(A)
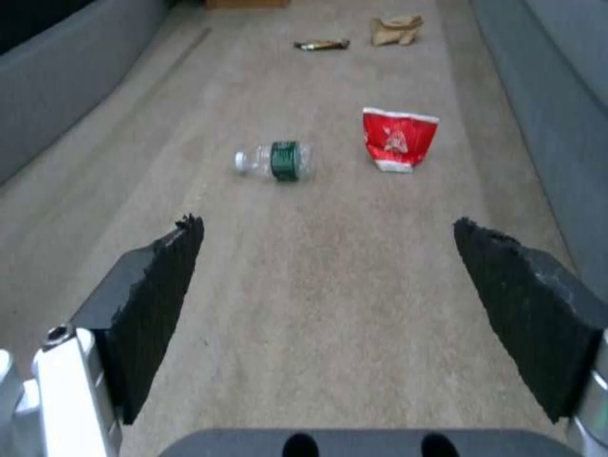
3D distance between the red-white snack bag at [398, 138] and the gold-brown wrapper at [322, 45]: 59cm
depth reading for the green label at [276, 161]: 66cm
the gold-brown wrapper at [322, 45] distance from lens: 112cm
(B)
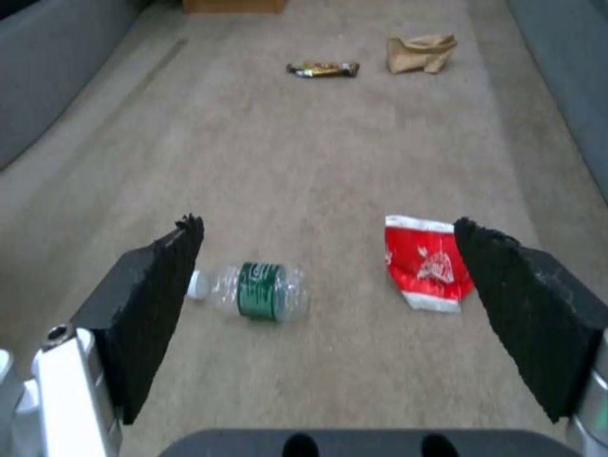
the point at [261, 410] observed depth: 38cm
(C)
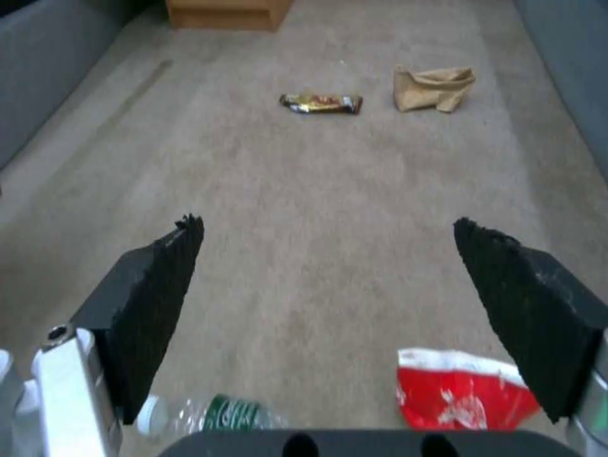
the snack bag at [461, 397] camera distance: 31cm
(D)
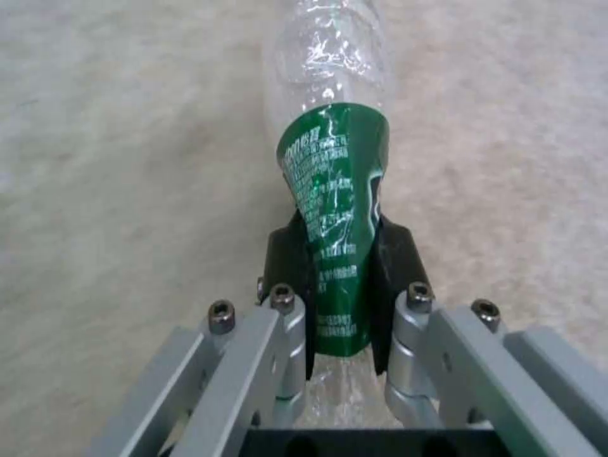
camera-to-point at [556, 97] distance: 23cm
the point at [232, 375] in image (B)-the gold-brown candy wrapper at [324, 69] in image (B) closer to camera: the point at [232, 375] in image (B)
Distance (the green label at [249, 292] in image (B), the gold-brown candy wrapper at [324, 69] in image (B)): 61cm
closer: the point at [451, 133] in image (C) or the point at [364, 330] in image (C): the point at [364, 330] in image (C)
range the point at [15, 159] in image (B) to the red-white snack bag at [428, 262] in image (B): 91cm
